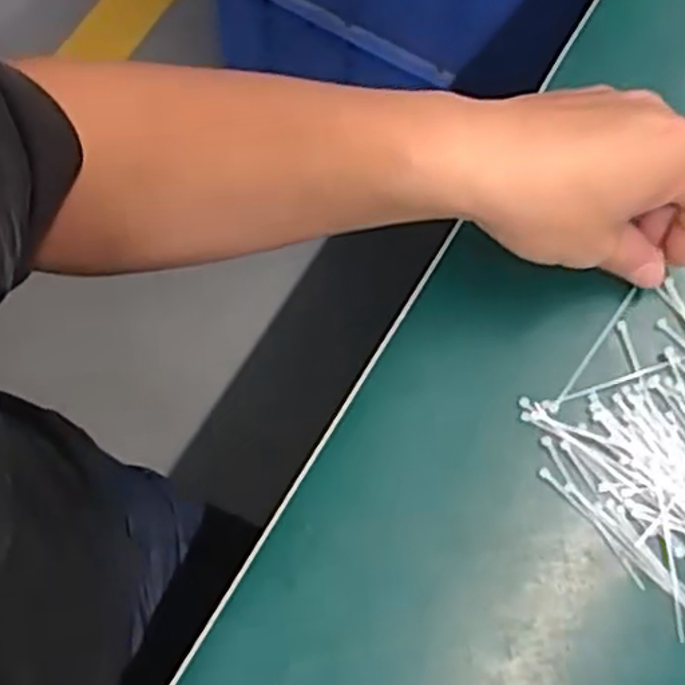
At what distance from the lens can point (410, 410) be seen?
0.39 metres

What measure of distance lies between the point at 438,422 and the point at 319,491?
0.06 metres

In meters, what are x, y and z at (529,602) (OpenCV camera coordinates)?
(0.080, 0.113, 0.354)

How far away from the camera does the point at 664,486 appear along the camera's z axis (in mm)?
375

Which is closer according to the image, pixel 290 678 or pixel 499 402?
pixel 290 678

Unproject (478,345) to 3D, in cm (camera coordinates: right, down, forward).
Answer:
(6.3, 0.3, 39.6)

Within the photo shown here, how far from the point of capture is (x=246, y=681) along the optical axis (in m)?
0.34

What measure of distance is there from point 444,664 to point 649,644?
89 mm

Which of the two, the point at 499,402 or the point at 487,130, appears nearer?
the point at 487,130

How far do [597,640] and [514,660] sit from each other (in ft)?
0.12

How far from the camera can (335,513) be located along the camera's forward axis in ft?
1.20

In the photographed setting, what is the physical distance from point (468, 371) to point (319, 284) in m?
0.72

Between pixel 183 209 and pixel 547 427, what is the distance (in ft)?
0.62

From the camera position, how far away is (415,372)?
0.39 m

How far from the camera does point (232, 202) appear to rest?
1.159 ft

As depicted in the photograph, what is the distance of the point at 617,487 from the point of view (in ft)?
1.23

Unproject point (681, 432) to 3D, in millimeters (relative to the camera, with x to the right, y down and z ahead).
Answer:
(155, 43, 385)

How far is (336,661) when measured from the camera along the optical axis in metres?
0.34

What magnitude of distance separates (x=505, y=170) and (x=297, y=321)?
0.77 meters

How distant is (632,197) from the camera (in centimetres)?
34.7
